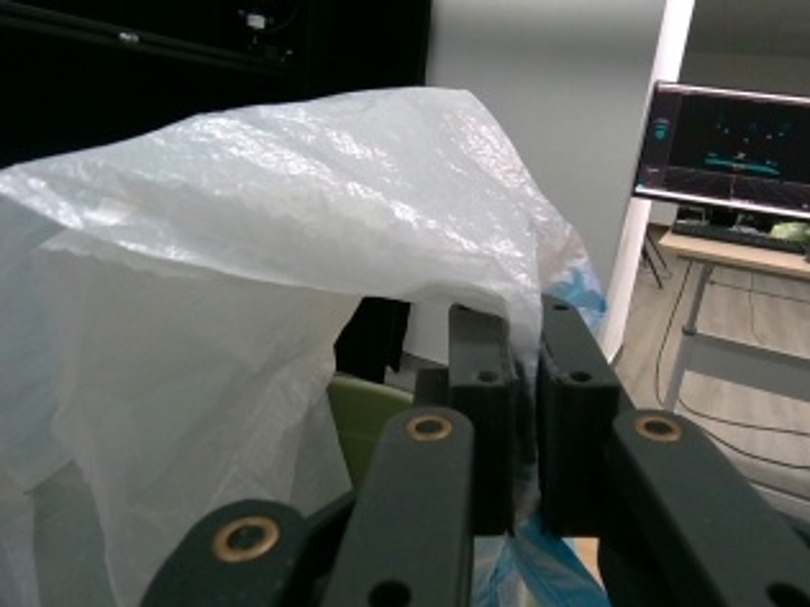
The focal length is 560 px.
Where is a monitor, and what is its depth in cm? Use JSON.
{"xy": [747, 149], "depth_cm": 168.1}
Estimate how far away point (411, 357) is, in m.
2.221
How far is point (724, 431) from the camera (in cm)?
206.8
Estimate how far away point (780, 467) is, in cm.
186.5
